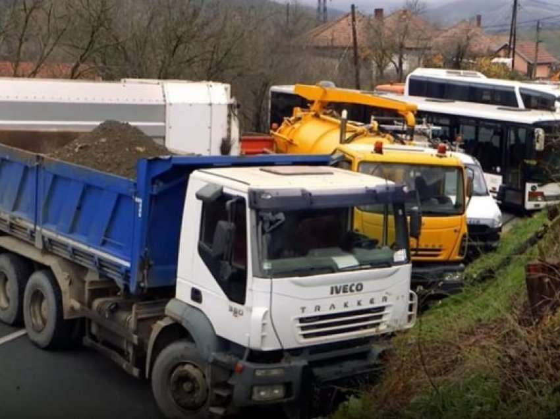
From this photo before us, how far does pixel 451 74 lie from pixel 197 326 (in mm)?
24250

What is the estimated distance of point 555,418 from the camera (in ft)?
19.6

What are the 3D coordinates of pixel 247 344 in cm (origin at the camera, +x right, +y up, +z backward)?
(-26, -108, -716)

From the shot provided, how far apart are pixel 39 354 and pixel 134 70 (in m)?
18.8

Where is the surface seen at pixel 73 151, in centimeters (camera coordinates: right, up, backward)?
(-237, 66, -1032)

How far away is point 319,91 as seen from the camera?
61.8 feet

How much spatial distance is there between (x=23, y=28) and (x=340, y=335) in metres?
19.8

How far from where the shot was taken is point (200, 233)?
7637mm

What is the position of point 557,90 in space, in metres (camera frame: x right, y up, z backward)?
(8.32, 3.57, -27.00)

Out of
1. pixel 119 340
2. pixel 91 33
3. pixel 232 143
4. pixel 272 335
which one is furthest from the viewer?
pixel 91 33

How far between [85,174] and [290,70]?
92.0 feet

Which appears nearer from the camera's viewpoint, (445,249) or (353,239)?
(353,239)

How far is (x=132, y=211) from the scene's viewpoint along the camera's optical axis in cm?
835

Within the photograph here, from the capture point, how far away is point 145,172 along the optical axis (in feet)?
26.5

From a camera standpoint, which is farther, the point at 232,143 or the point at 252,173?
the point at 232,143

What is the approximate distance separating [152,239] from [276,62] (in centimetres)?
2791

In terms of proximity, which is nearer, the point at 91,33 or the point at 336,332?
the point at 336,332

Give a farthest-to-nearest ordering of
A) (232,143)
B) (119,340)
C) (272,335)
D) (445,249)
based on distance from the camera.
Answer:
(232,143)
(445,249)
(119,340)
(272,335)

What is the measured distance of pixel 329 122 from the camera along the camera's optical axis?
1795cm

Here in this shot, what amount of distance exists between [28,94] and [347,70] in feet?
118

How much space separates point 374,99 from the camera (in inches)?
720

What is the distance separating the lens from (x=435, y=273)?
1107 centimetres

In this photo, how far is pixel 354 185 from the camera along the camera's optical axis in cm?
771
